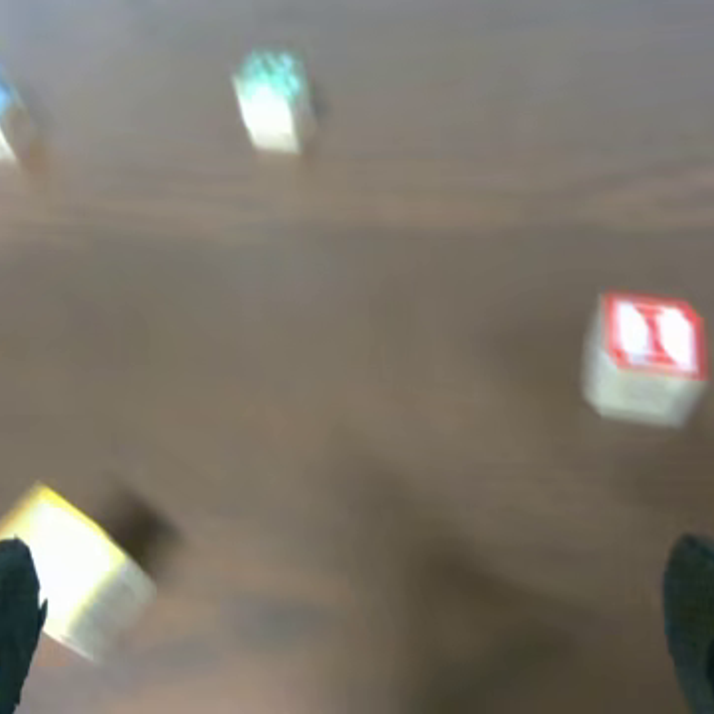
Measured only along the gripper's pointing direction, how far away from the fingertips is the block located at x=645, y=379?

Approx. 12.3 centimeters.

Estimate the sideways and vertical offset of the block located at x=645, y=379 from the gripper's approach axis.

You'd move 10.2 centimeters to the right and 2.7 centimeters down.

